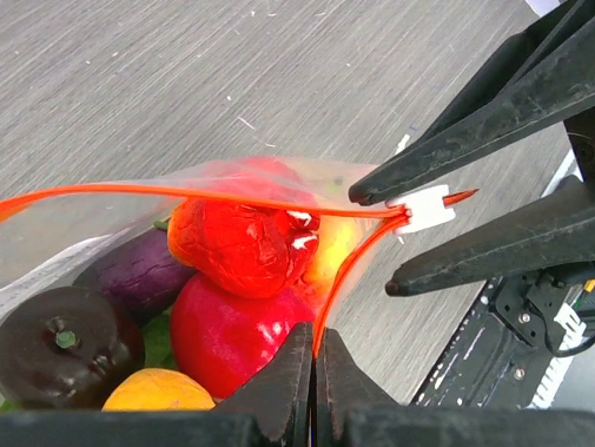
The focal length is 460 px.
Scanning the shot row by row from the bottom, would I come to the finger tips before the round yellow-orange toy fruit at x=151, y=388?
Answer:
no
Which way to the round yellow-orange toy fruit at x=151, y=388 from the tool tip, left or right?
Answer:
left
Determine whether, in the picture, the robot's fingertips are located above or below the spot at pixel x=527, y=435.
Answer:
above
